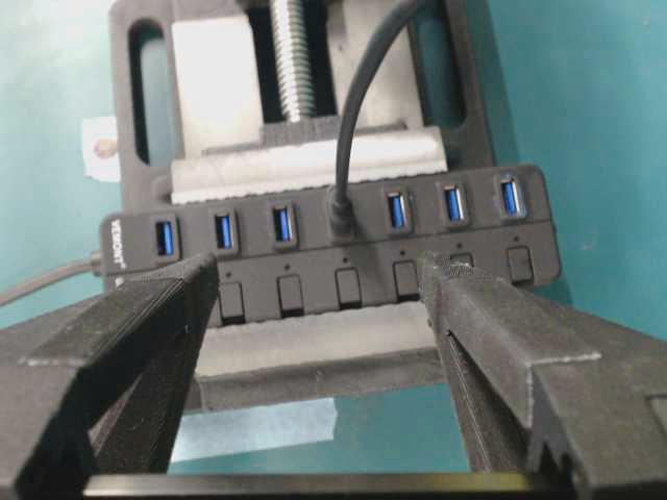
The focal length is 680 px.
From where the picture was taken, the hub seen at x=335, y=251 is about 241 mm away.
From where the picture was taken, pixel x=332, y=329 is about 236 mm away.
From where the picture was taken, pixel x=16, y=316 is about 292 mm away.
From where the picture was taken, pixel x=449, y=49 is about 314 mm away.
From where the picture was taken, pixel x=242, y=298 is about 238 mm away.
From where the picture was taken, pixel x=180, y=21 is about 288 mm away.
